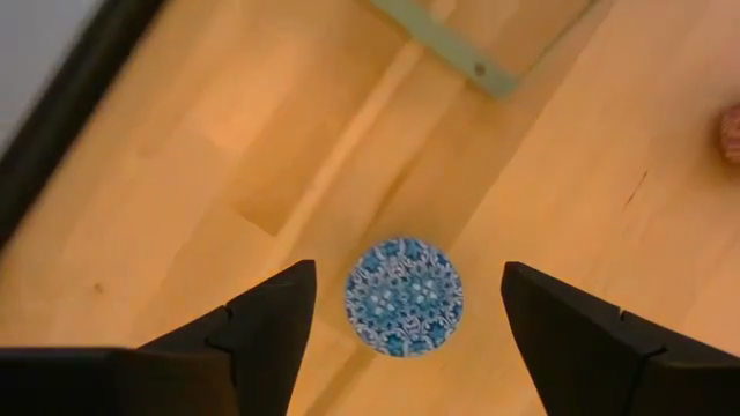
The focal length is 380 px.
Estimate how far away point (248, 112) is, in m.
0.24
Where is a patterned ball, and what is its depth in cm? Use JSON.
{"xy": [405, 287], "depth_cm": 19.6}
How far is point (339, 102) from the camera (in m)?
0.24
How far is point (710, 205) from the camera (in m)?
0.23
